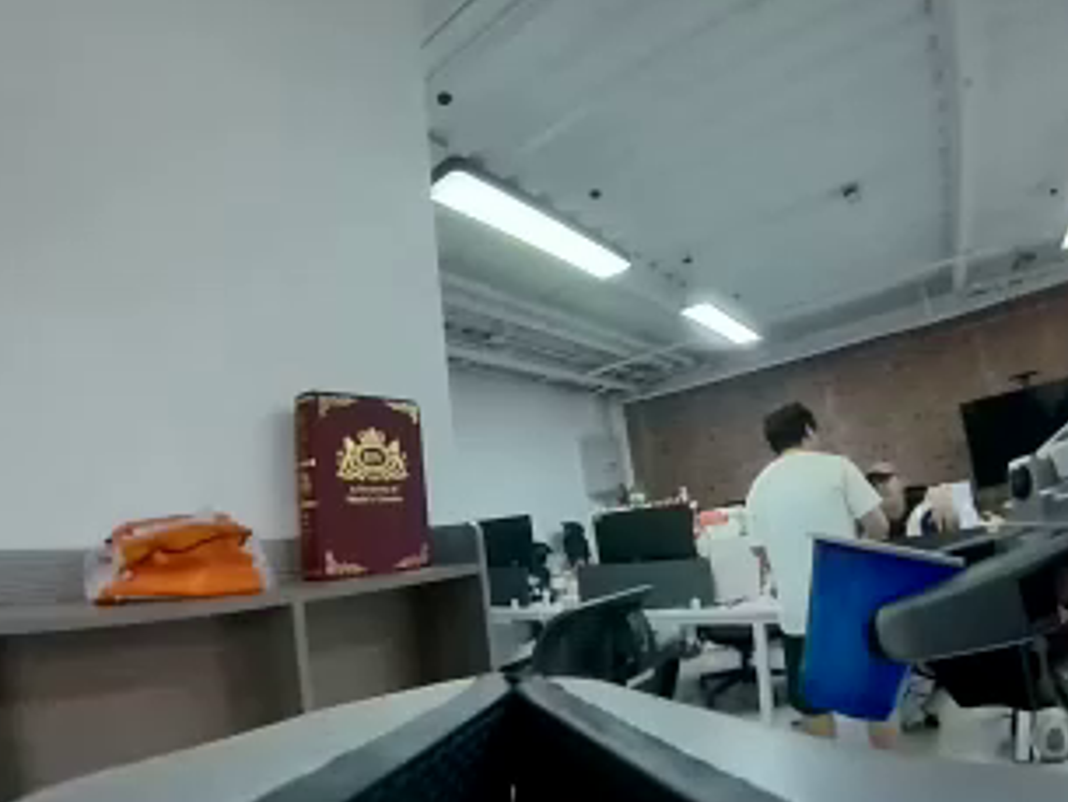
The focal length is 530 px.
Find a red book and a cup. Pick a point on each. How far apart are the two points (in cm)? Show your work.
Red book: at (358, 488), depth ≈ 62.1 cm
Cup: at (838, 632), depth ≈ 19.5 cm
Offset in the image plane ≈ 31.9 cm
Depth offset = 62.1 - 19.5 = 42.6 cm
Straight-line distance = √(offset in the image plane² + depth offset²) = √(31.9² + 42.6²) = 53.2 cm
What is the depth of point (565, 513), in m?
4.45
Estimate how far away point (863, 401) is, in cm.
396.6
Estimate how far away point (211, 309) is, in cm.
59.5
